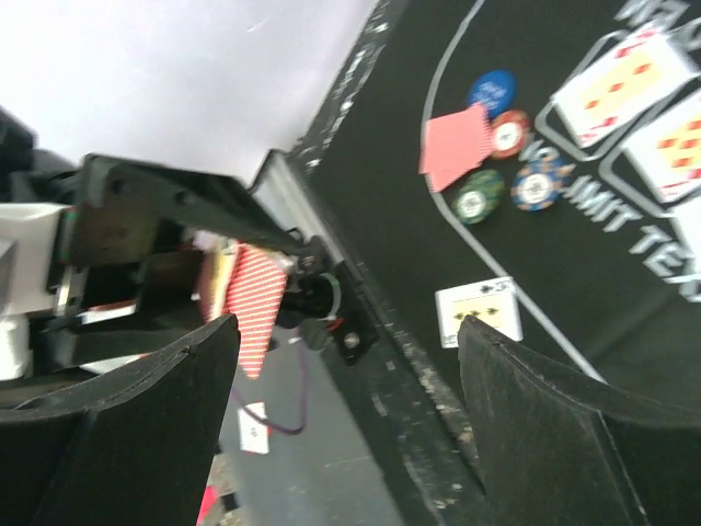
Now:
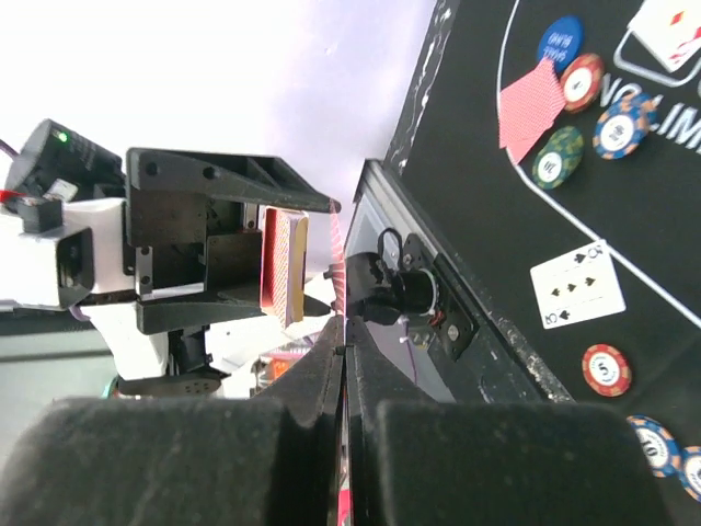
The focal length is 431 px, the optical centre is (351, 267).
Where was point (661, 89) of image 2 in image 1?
[572, 159]
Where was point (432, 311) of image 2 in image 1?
[332, 317]
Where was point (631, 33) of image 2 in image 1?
[555, 104]
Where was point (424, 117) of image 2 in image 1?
[343, 123]
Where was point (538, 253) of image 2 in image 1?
[446, 278]
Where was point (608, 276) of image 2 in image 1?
[510, 309]
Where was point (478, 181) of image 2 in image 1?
[394, 199]
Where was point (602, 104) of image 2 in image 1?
[520, 159]
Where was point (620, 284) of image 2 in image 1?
[520, 317]
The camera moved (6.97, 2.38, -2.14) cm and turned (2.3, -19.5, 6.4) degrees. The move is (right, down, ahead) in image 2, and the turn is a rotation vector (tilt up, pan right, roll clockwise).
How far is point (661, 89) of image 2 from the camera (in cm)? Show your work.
Same point in image 1: (572, 159)
Lens distortion: small
With the camera's turn undone = (572, 159) rotated by (-2.3, 19.5, -6.4) degrees = (784, 109)
Shift in x = 784 - 661 = 123 px
Pixels from centre = 784 - 351 = 433 px
Depth = (focal length * move right - pixels from centre * move ahead) / shift = (431 * 6.97 - 433 * (-2.14)) / 123 = (3004.07 - (-926.62)) / 123 = 3930.69 / 123 = 32.0 cm
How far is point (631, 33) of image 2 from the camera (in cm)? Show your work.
Same point in image 1: (555, 104)
Lens distortion: small
With the camera's turn undone = (555, 104) rotated by (-2.3, 19.5, -6.4) degrees = (746, 48)
Shift in x = 746 - 631 = 115 px
Pixels from centre = 746 - 351 = 395 px
Depth = (focal length * move right - pixels from centre * move ahead) / shift = (431 * 6.97 - 395 * (-2.14)) / 115 = (3004.07 - (-845.3)) / 115 = 3849.37 / 115 = 33.5 cm
